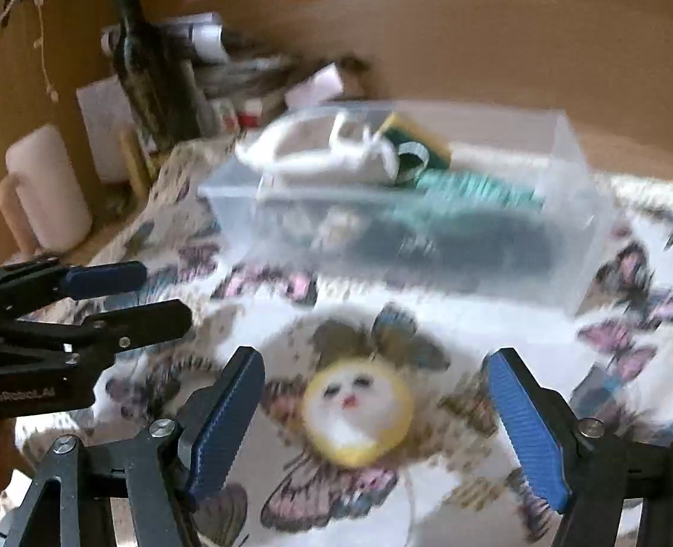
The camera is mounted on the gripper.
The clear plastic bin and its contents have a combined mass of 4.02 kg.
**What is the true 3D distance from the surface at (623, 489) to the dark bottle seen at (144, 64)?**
~452 mm.

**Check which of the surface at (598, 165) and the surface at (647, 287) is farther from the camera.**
The surface at (598, 165).

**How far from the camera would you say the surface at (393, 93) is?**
~410 mm.

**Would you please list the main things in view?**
Plastic bin, patterned cloth, round yellow-and-white object, dark bottle, pale pink mug-like object, robot grippers.

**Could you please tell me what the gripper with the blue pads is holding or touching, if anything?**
The gripper is open and isn't holding anything.

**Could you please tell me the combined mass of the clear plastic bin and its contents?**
The clear plastic bin and its contents have a combined mass of 4.02 kg.

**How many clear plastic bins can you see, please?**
There is one clear plastic bin.

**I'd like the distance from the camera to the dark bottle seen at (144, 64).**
~305 mm.

